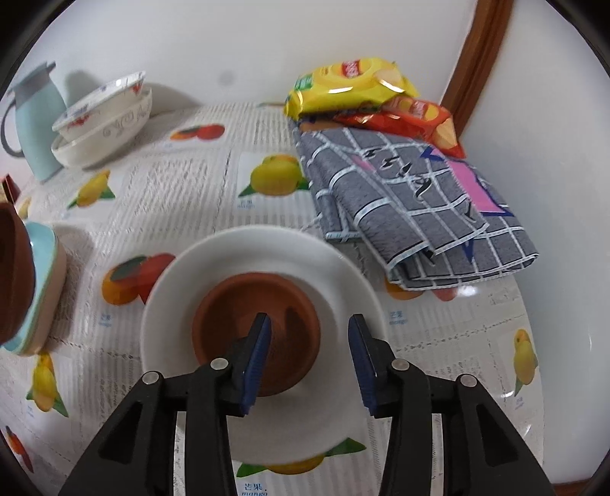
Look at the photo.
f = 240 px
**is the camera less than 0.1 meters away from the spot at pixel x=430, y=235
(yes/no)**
no

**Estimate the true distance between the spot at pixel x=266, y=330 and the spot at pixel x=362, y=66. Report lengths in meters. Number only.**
0.354

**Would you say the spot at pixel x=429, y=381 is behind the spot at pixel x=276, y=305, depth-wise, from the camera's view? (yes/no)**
no

